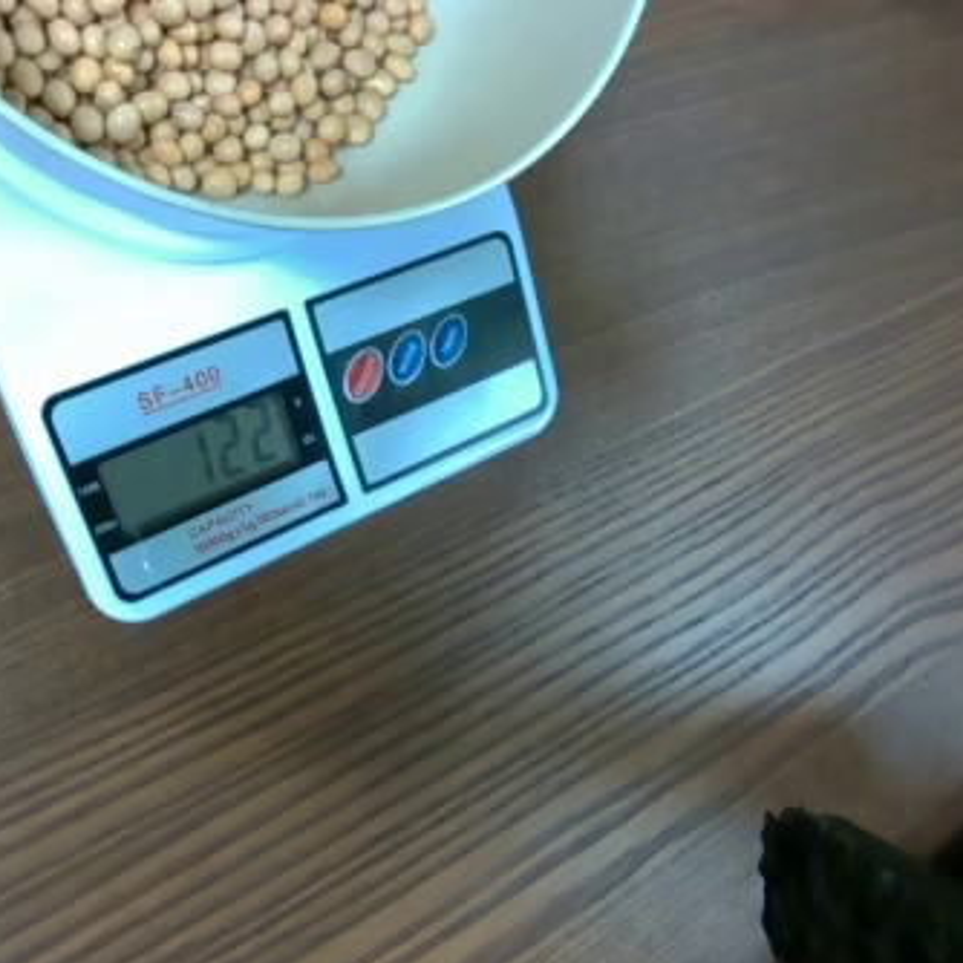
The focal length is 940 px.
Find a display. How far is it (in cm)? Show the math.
Pixel: (183, 474)
Opposite edges: (113, 502), (291, 426)
Span in the image = √((291 - 113)² + (502 - 426)²) = 194 px
Physical span ≈ 5.0 cm
Depth = focal length · physical span / span in the image = 940 · 5.0 / 194 = 24.2 cm
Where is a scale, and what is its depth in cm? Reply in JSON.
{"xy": [258, 379], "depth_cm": 24.4}
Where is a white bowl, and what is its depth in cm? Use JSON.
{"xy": [520, 56], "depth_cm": 20.5}
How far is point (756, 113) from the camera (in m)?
0.335
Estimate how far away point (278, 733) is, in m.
0.274
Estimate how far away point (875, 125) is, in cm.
36.0
